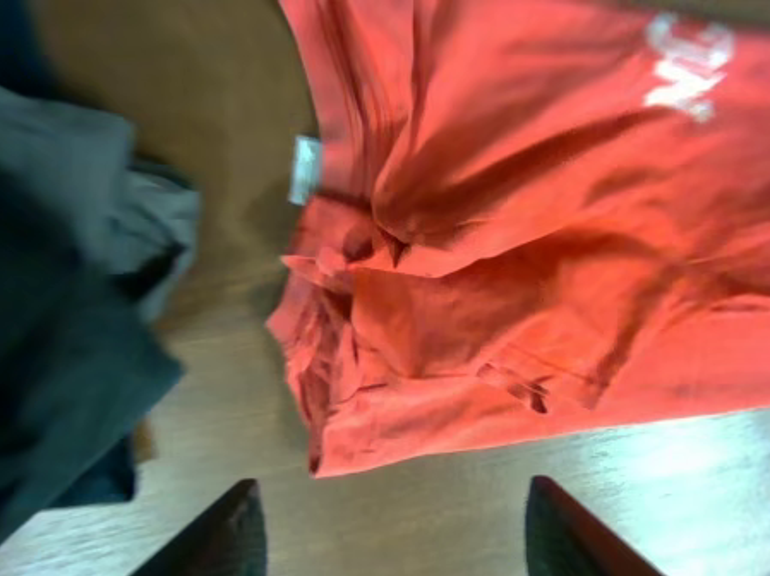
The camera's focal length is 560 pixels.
* **EE-frame delta to the small white tag at column 307, row 146:** Left: 4.7 cm / up: 2.1 cm / forward: 22.2 cm.
